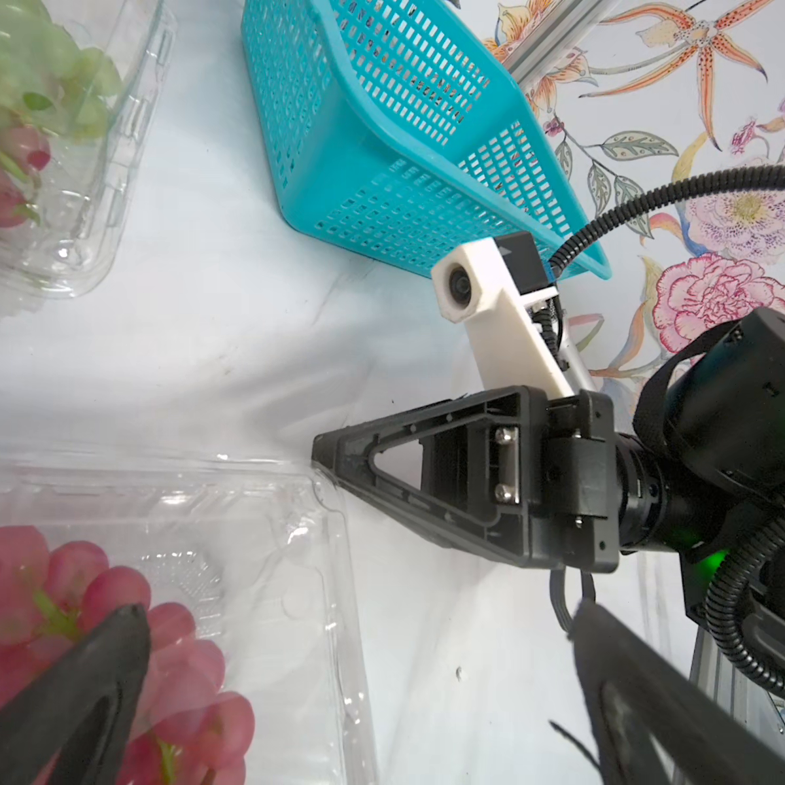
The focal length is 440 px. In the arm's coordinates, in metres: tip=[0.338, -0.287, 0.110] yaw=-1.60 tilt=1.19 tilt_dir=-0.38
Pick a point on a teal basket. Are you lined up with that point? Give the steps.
Teal basket: at (413, 159)
Where the gripper would land if it went straight down: (182, 660)
Error right in the image: about 0.031 m
Error up in the image: about 0.199 m
Image right, in the arm's axes = (cos(yaw), sin(yaw)) = (cos(-1.60), sin(-1.60)) = (-0.029, -1.000)
Image up, in the arm's axes = (-sin(yaw), cos(yaw)) = (1.000, -0.029)
Move = error right * image right + error up * image up = 0.031 * (-0.029, -1.000) + 0.199 * (1.000, -0.029) = (0.198, -0.037) m
New position = tip + move = (0.338, -0.287) + (0.198, -0.037) = (0.536, -0.324) m
Length of the move = sqrt(0.198^2 + (-0.037)^2) = 0.201 m
Lined up (within 0.02 m)? 0.201 >= 0.02, so no
